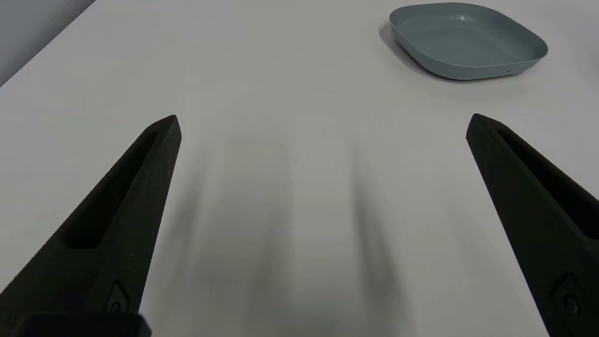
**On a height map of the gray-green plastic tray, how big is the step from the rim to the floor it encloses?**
~19 mm

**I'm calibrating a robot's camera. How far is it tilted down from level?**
~45 deg

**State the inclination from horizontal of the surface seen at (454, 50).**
~2 deg

